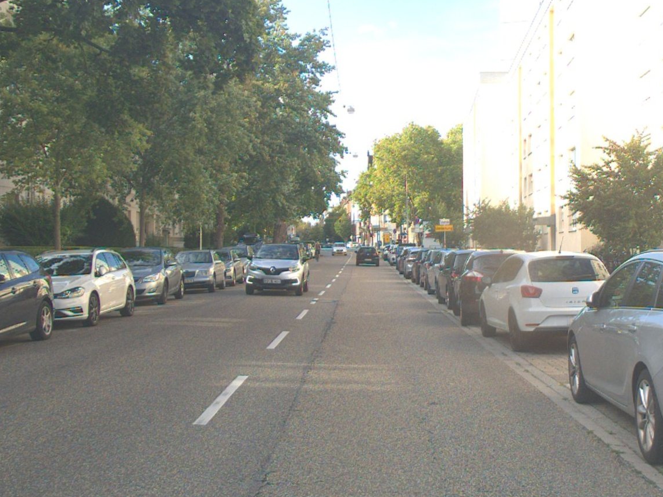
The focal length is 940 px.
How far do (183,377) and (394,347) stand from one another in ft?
14.1

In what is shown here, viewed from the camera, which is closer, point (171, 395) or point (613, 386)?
point (613, 386)

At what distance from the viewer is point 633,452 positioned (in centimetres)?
701

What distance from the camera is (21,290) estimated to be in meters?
14.6

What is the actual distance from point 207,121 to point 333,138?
26606mm

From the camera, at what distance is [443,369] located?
468 inches

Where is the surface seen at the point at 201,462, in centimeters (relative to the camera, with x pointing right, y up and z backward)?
(-91, -144, -672)

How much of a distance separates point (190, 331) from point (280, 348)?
291 centimetres

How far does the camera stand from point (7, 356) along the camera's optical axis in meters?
13.2

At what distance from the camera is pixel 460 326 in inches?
725

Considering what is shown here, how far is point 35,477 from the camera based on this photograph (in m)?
6.31

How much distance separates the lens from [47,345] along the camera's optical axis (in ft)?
47.4

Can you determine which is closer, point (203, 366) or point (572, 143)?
point (203, 366)

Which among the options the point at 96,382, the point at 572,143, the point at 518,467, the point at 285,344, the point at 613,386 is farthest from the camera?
the point at 572,143

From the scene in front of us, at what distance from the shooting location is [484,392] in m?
9.97

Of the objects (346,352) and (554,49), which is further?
(554,49)

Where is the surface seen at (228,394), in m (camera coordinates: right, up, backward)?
(-1.06, -1.43, -9.74)

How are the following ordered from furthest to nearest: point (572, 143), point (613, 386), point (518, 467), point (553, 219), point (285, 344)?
point (553, 219) > point (572, 143) > point (285, 344) > point (613, 386) > point (518, 467)

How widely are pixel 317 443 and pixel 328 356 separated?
5.74m

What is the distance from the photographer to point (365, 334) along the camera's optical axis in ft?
54.3

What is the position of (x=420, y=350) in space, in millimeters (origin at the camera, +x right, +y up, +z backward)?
(1336, -1464, -13974)

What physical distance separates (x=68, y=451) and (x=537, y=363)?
7.16 m

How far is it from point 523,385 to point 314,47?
57.9 metres
